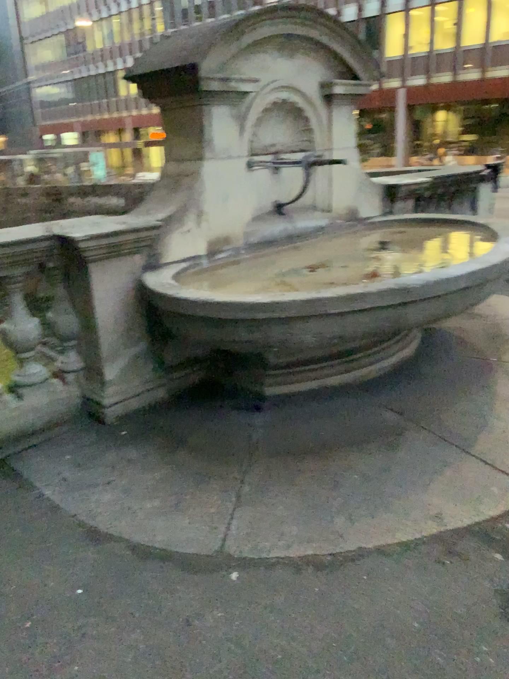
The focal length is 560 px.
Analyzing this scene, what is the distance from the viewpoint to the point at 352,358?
3510 mm

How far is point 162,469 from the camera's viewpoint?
267 cm

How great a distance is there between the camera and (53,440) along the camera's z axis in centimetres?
299

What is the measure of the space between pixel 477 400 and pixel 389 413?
1.82 ft

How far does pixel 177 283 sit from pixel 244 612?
194 cm

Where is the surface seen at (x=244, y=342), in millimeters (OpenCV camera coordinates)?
(-46, 49, 2727)

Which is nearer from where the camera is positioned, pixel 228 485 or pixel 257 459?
pixel 228 485

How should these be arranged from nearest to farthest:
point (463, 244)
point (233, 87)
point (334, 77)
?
point (233, 87), point (334, 77), point (463, 244)

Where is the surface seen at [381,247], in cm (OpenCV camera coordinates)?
(105, -70, 463)

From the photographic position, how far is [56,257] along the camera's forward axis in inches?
115

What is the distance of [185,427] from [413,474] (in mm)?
1223

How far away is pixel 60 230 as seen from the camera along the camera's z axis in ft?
9.32

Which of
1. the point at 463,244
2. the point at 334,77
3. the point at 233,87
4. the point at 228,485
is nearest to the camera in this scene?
the point at 228,485

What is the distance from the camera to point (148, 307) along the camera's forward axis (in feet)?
10.7

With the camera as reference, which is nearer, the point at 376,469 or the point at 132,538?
the point at 132,538

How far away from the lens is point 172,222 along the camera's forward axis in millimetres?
3236

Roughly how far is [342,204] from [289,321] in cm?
210

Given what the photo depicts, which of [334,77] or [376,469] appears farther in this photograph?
[334,77]

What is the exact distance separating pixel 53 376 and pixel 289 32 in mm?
2545

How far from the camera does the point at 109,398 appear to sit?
314cm

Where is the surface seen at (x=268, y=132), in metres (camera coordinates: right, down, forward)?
(0.10, -1.32, 3.74)

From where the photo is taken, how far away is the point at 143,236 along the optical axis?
3.13 m

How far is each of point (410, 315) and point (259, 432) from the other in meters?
0.98
